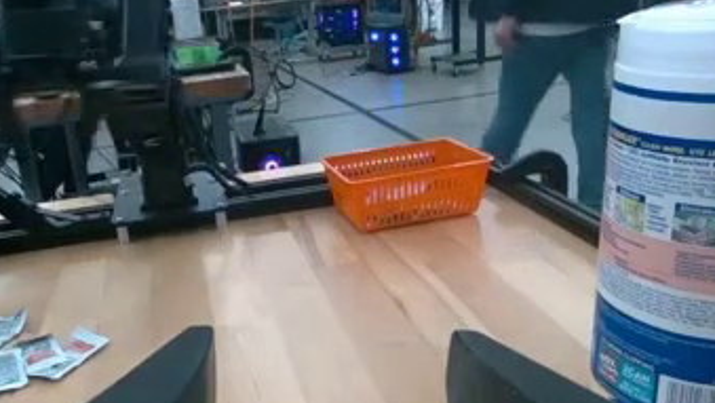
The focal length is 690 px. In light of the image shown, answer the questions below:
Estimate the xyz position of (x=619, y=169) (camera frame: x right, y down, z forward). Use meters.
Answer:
(0.123, -0.014, 0.349)

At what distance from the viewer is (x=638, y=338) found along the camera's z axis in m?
0.361

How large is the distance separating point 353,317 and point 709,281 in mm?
250

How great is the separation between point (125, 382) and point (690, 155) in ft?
0.958

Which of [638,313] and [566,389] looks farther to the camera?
[638,313]

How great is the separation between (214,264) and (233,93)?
1.033 meters

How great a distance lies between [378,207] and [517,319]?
8.56 inches

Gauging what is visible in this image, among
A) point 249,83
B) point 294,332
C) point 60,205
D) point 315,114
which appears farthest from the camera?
point 315,114

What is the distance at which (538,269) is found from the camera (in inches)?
22.84

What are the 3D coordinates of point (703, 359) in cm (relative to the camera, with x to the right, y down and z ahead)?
(16.2, 7.6, 34.3)

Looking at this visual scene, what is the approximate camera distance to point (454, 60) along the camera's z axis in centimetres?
445.6

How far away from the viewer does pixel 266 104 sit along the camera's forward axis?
384.1cm

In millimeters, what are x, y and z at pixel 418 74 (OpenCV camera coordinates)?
(374, -802, 4588)

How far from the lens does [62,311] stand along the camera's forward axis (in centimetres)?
55.2

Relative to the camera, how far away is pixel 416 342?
0.474 metres

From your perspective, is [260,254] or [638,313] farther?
[260,254]

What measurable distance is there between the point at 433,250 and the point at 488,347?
0.538 meters

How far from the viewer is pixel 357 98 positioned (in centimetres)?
406.2

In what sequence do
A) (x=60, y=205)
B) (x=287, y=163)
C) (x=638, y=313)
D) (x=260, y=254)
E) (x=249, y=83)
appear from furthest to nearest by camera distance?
(x=287, y=163) > (x=249, y=83) > (x=60, y=205) > (x=260, y=254) > (x=638, y=313)

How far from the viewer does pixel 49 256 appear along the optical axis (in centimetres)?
67.7

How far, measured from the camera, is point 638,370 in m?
0.364

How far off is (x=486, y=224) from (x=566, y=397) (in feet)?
2.006
